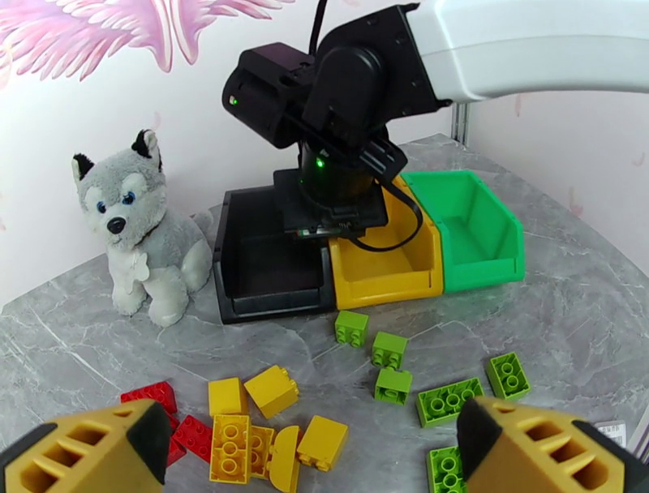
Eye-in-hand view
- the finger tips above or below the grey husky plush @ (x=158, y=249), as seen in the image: below
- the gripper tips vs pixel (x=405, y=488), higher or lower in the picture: higher
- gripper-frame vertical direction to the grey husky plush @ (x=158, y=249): down
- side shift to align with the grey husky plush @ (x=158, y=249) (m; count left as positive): +0.183
